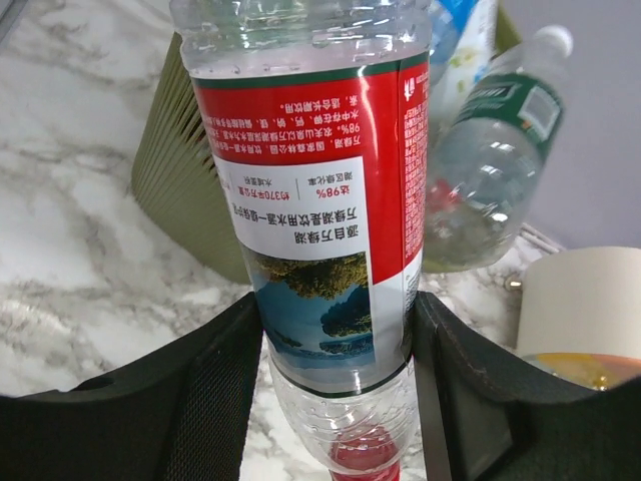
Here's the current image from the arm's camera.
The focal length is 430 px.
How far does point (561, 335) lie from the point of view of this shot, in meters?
approximately 0.59 m
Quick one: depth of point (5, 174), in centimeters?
approximately 41 cm
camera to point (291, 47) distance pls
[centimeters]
approximately 8 cm
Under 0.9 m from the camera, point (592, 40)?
yes
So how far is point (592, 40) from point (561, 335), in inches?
approximately 15 in
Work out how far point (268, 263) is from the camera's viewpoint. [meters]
approximately 0.11 m
